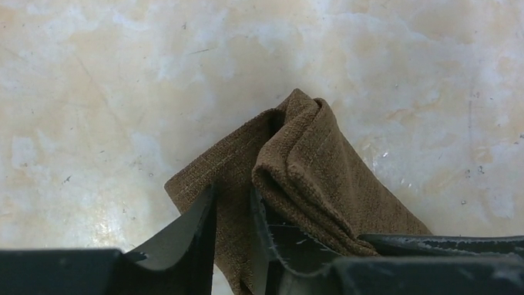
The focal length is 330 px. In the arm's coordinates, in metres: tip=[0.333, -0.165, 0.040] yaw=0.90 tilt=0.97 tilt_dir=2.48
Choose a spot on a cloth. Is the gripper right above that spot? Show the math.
Cloth: pixel (288, 154)
Where the gripper would land: (233, 193)
Error right in the image ≈ 0.019 m
Error up in the image ≈ 0.014 m
Image right, in the arm's axes = (cos(yaw), sin(yaw)) = (cos(0.90), sin(0.90)) = (0.622, 0.783)
Image up, in the arm's axes = (-sin(yaw), cos(yaw)) = (-0.783, 0.622)
Move = error right × image right + error up × image up = 0.019 × (0.622, 0.783) + 0.014 × (-0.783, 0.622) = (0.001, 0.024) m
Goal = tip + move = (0.333, -0.165) + (0.001, 0.024) = (0.334, -0.141) m
Length of the move = √(0.001² + 0.024²) = 0.024 m
Lined up (within 0.02 m)? 0.024 ≥ 0.02, so no
